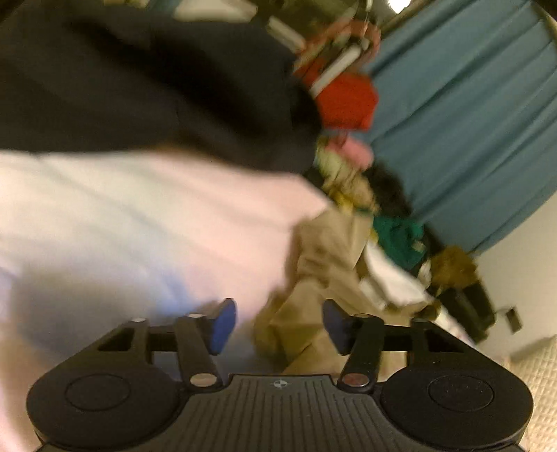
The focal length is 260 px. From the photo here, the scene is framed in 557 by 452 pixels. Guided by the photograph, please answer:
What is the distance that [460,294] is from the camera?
990 mm

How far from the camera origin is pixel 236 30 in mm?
160

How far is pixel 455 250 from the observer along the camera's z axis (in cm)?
131.3

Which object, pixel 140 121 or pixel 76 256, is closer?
pixel 76 256

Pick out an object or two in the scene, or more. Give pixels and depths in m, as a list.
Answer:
- dark garment [139, 79]: 0.158 m
- blue curtain [470, 121]: 1.037 m

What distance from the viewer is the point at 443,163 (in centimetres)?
122.6

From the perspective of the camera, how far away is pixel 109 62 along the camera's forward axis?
5.24 inches

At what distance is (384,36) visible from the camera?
86.5 cm

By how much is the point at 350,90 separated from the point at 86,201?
0.959 meters

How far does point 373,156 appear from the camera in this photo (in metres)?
1.225

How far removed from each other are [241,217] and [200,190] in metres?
0.046

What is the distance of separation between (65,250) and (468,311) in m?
1.351

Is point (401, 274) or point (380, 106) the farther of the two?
point (380, 106)

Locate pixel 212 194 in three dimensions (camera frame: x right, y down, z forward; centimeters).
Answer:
(-6.3, -4.2, 22.5)

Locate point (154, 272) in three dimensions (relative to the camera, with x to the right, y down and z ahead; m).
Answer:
(-0.082, 0.020, 0.150)

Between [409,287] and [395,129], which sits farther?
[395,129]

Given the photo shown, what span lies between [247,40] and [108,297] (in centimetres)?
21.8

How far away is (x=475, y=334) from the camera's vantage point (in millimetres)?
1032
